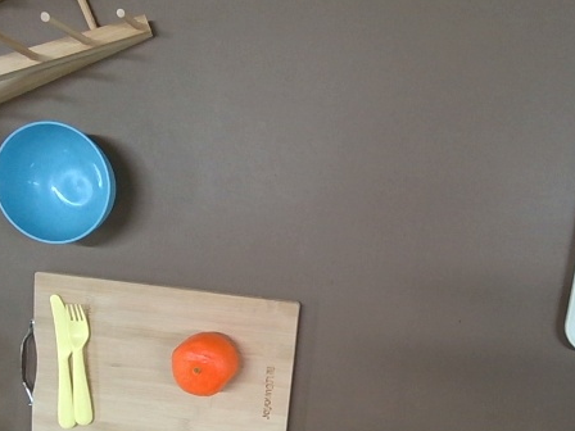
Would you say the orange at column 204, row 359 is wider than 7 inches?
no
How much distance separates the camera from the orange at column 204, row 359, in inches? Tell me briefly.
Measured from the camera, the orange at column 204, row 359 is 22.1 inches away.
